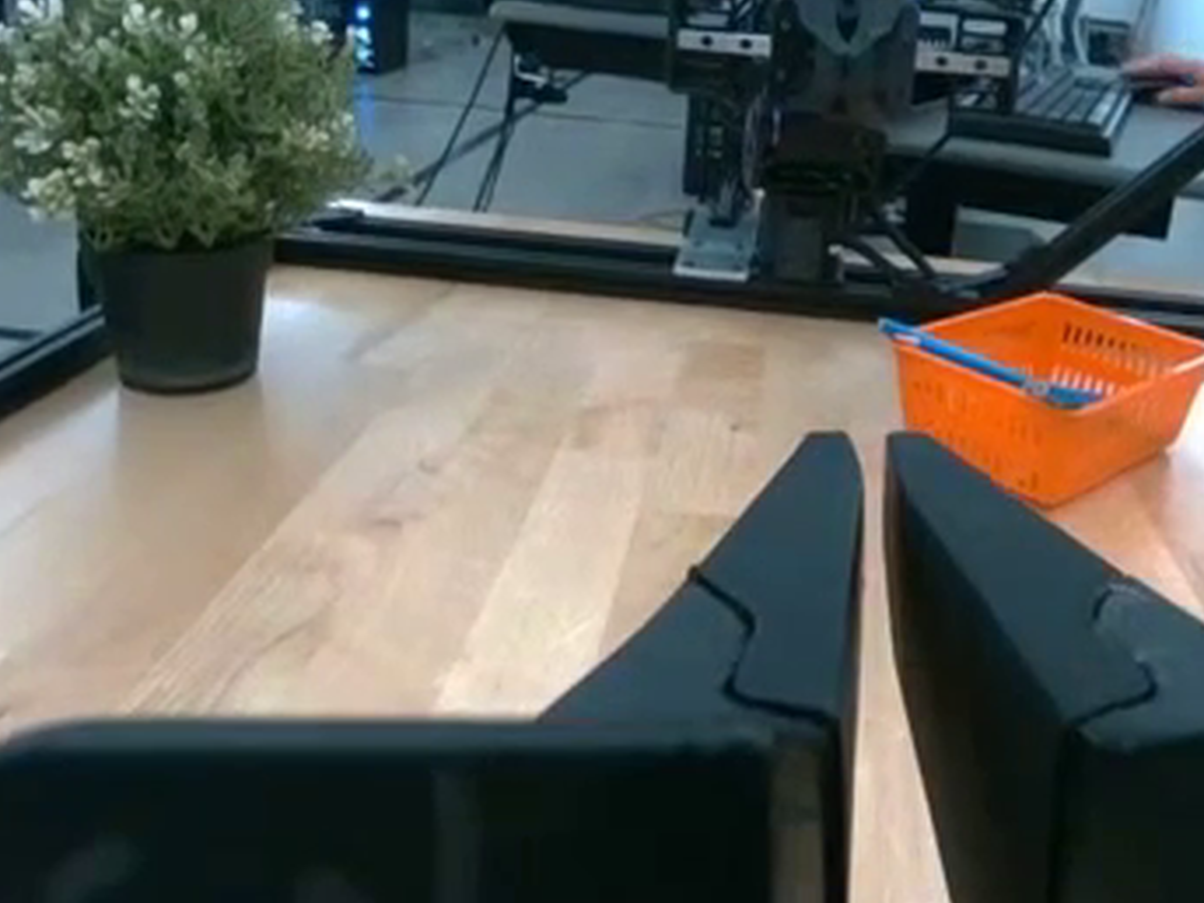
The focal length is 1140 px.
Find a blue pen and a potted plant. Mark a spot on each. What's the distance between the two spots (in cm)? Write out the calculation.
Blue pen: pixel (932, 348), depth: about 56.5 cm
Potted plant: pixel (148, 113), depth: about 47.1 cm
Difference in the image plane: about 35.5 cm
Depth difference = 56.5 - 47.1 = 9.4 cm
Straight-line distance = sqrt(difference in the image plane^2 + depth difference^2) = sqrt(35.5^2 + 9.4^2) = 36.7 cm
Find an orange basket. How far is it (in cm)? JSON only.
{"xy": [1051, 446], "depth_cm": 52.0}
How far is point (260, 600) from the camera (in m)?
0.407
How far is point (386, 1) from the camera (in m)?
4.749
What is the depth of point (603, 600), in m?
0.427
